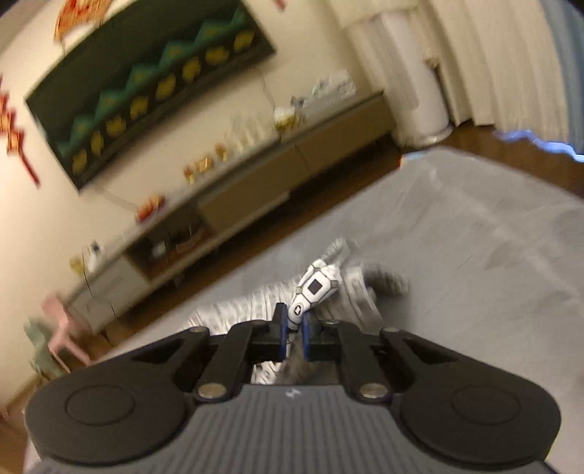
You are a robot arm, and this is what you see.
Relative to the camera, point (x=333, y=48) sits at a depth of 142 centimetres.
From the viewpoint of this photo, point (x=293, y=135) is 134 centimetres away.
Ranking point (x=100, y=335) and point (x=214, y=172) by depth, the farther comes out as point (x=100, y=335).
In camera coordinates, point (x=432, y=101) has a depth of 128 centimetres.
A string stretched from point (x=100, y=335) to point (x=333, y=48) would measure 276 centimetres.
